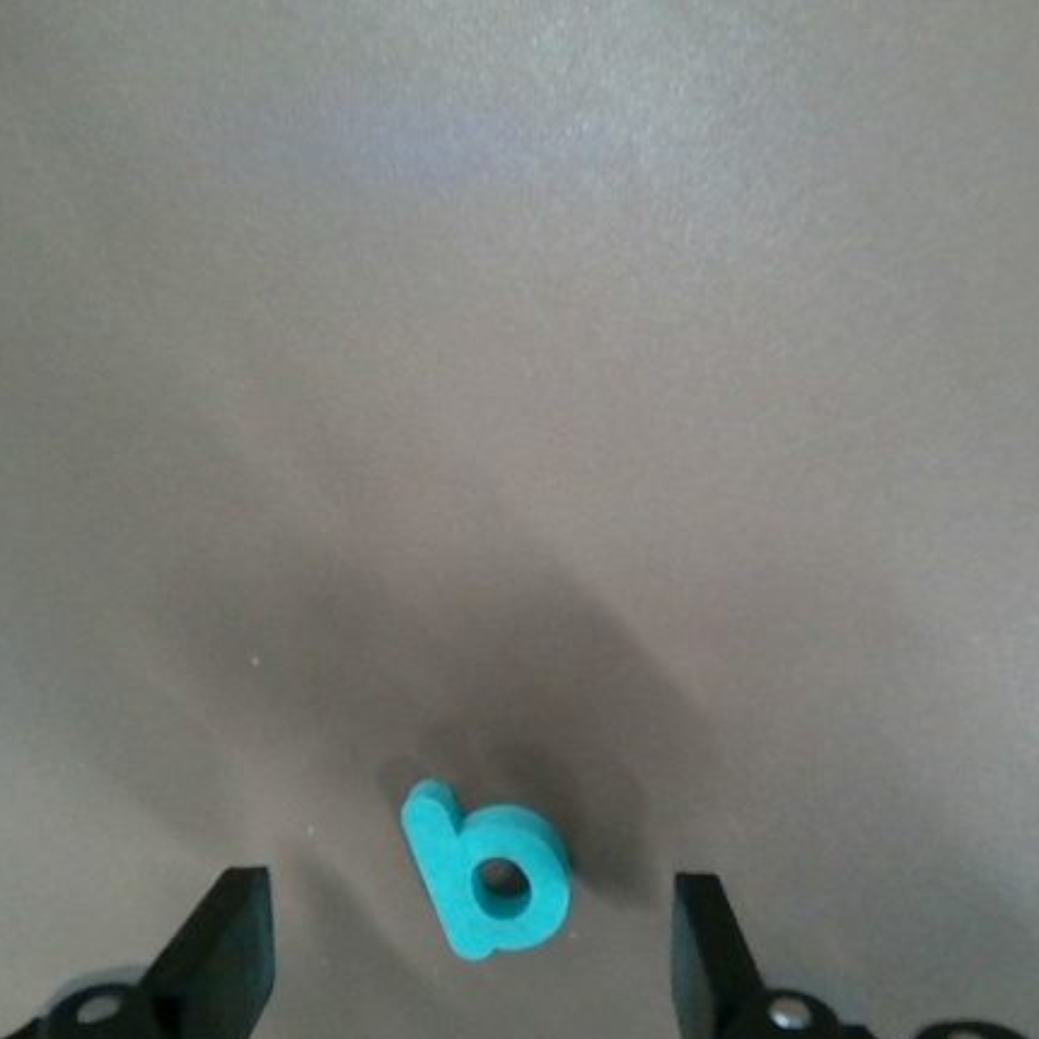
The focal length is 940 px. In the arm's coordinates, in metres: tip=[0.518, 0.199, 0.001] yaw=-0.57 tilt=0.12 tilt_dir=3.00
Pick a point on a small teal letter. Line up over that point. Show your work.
Small teal letter: at (482, 919)
Spot straight below the gripper: (478, 914)
Offset right in the image ≈ 0.001 m
Offset up in the image ≈ -0.001 m
Image right, in the arm's axes = (cos(yaw), sin(yaw)) = (cos(-0.57), sin(-0.57)) = (0.842, -0.540)
Image up, in the arm's axes = (-sin(yaw), cos(yaw)) = (0.540, 0.842)
Move = offset right · image right + offset up · image up = 0.001 · (0.842, -0.540) + (-0.001) · (0.540, 0.842) = (0.000, -0.001) m
Goal = tip + move = (0.518, 0.199) + (0.000, -0.001) = (0.518, 0.198) m
Distance to move = √(0.000² + (-0.001)²) = 0.001 m
Lined up already (within 0.02 m)? 0.001 < 0.02, so yes
